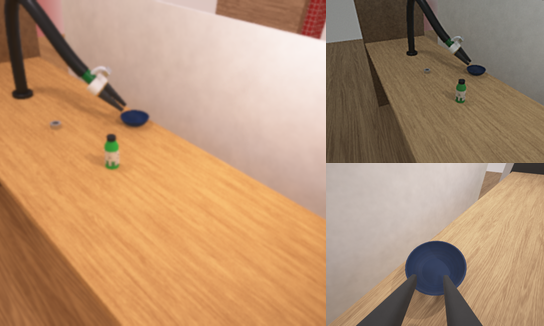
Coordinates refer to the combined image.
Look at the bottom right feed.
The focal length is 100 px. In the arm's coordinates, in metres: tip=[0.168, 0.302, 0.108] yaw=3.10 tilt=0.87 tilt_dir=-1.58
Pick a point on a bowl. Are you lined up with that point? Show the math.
Bowl: pixel (435, 266)
Spot straight below the gripper: (432, 290)
Error right in the picture ≈ 0.004 m
Error up in the picture ≈ 0.052 m
Picture right, in the arm's axes = (cos(yaw), sin(yaw)) = (cos(3.10), sin(3.10)) = (-0.999, 0.042)
Picture up, in the arm's axes = (-sin(yaw), cos(yaw)) = (-0.042, -0.999)
Move = error right * picture right + error up * picture up = 0.004 * (-0.999, 0.042) + 0.052 * (-0.042, -0.999) = (-0.006, -0.052) m
Goal = tip + move = (0.168, 0.302) + (-0.006, -0.052) = (0.162, 0.250) m
Distance to move = sqrt((-0.006)^2 + (-0.052)^2) = 0.052 m
Lined up (within 0.02 m)? 0.052 >= 0.02, so no
